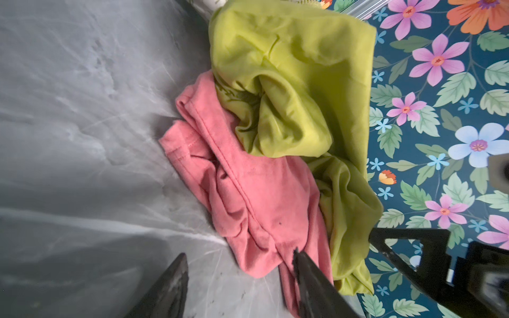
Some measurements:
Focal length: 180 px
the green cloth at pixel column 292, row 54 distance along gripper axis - 11 cm
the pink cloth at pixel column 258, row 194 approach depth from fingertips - 6 cm
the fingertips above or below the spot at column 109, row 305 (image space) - Above
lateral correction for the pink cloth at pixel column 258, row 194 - Right
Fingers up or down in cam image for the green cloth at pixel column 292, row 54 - Up
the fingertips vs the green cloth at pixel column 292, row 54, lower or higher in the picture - Lower
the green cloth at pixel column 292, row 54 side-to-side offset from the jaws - Right by 4 cm
